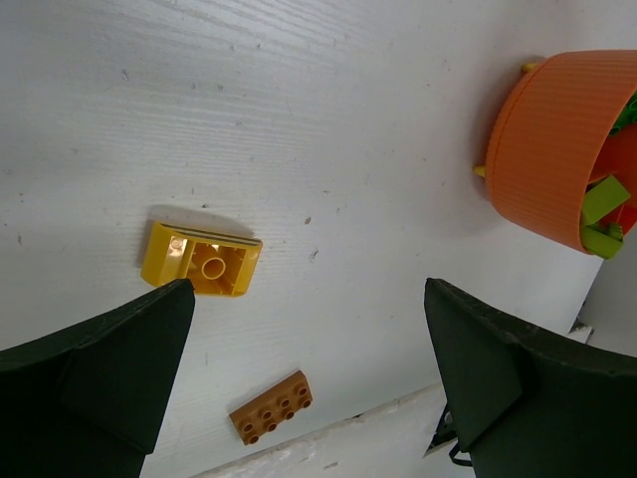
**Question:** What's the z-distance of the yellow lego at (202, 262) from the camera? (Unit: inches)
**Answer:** About 8.1 inches.

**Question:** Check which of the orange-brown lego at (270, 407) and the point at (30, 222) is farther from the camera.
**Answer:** The orange-brown lego at (270, 407) is further.

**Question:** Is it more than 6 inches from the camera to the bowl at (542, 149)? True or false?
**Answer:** true

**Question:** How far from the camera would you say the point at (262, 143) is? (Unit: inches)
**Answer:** Approximately 8.7 inches.

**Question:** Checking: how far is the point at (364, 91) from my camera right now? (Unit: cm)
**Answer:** The camera is 24.3 centimetres from the point at (364, 91).

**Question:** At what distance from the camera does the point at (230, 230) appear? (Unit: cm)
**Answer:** The depth is 23.1 centimetres.

